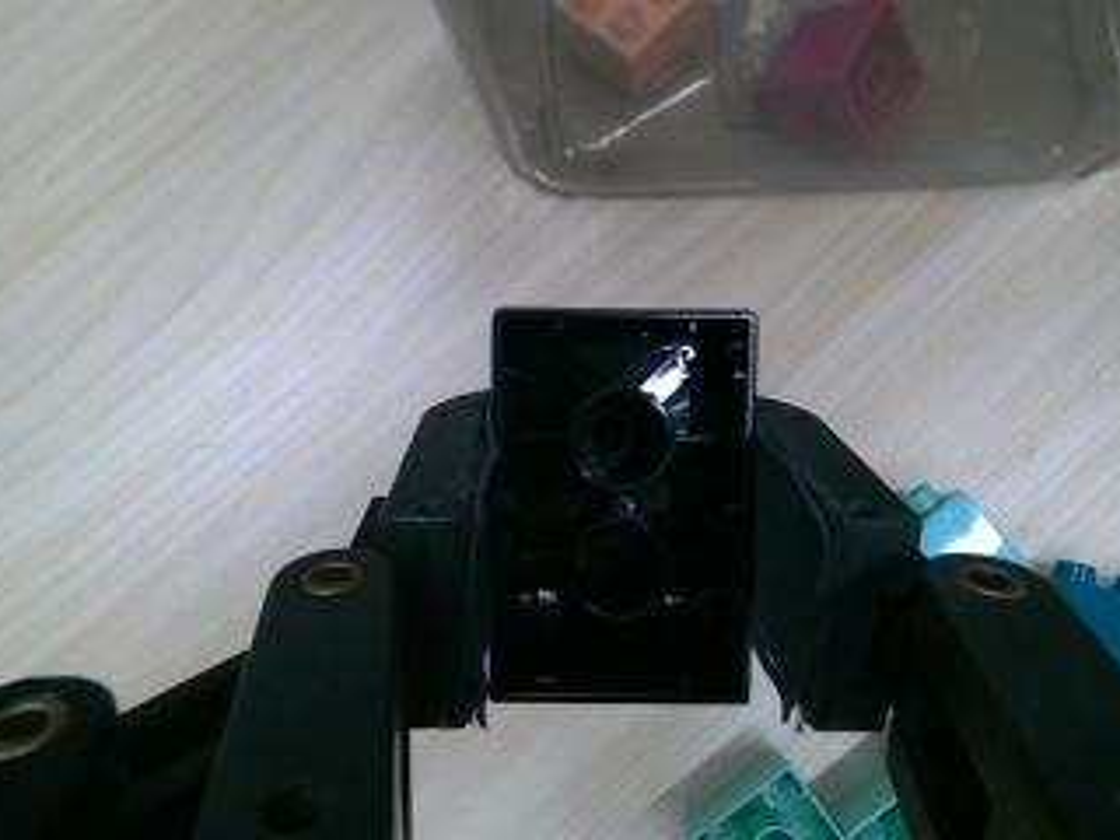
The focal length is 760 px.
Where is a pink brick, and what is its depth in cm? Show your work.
Pixel: (628, 36)
Edges: (568, 47), (687, 47)
Apparent span = 687 - 568 = 119 px
Real span: about 3.9 cm
Depth = focal length * real span / apparent span = 760 * 3.9 / 119 = 24.9 cm
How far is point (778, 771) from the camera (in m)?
0.187
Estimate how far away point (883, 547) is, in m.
0.074
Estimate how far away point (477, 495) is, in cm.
8.2
